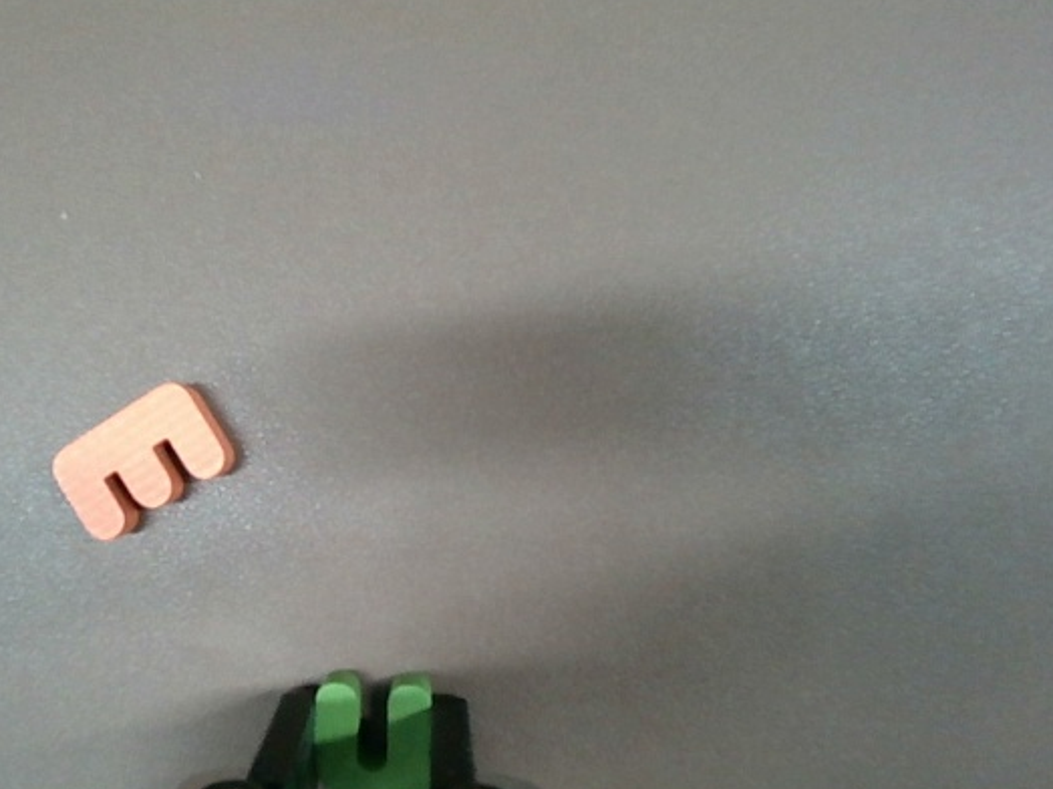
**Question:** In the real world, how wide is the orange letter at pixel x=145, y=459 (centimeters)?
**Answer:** 2.0 cm

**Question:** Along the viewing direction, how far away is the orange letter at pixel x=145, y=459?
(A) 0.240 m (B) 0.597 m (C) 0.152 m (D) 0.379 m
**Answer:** (C) 0.152 m

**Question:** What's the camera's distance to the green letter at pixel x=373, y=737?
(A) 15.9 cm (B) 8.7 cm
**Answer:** (A) 15.9 cm

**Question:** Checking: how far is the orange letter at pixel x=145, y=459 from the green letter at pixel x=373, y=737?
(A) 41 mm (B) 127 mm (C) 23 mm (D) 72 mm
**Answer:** (D) 72 mm

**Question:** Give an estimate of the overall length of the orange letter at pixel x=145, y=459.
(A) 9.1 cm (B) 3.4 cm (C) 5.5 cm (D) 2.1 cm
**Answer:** (B) 3.4 cm

